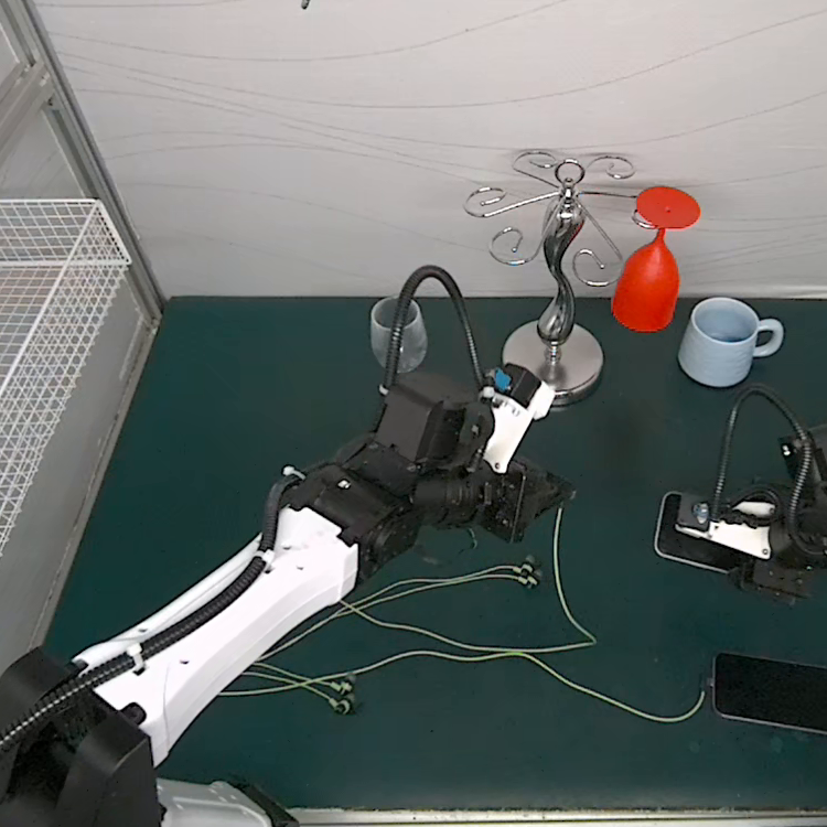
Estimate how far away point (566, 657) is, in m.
0.886
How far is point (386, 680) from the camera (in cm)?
87.7
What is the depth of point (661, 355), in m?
1.167
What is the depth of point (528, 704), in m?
0.865
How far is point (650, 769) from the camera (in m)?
0.836
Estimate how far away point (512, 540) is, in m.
0.694
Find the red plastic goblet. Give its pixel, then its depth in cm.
(645, 298), 99.8 cm
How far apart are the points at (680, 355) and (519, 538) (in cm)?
55.8
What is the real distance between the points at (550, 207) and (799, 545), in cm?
47.1
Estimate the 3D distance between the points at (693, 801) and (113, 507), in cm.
77.1
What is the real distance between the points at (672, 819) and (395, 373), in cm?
53.2
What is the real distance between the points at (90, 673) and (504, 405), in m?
0.377
